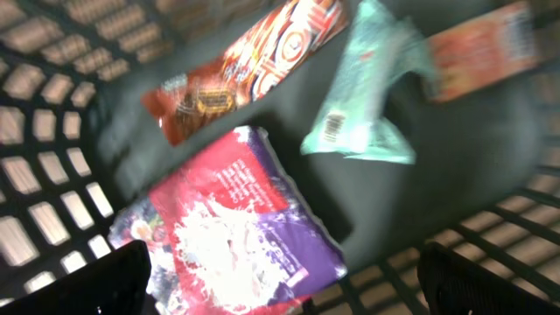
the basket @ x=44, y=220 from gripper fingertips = 161 mm
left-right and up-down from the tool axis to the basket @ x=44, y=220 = left by 143 mm, down by 36 mm
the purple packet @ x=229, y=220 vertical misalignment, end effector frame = down by 47 mm
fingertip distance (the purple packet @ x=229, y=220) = 98 mm
